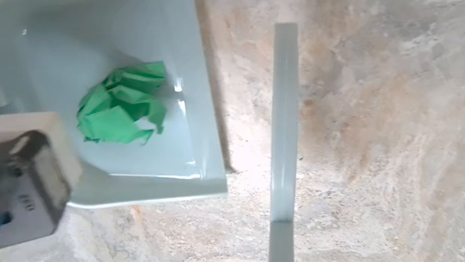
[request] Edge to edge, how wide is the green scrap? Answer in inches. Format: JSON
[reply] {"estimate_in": 2}
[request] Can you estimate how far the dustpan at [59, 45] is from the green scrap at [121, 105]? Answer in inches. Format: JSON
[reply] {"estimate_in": 2}
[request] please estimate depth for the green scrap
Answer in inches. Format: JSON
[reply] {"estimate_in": 9}
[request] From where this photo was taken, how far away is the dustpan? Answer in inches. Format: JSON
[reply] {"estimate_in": 9}
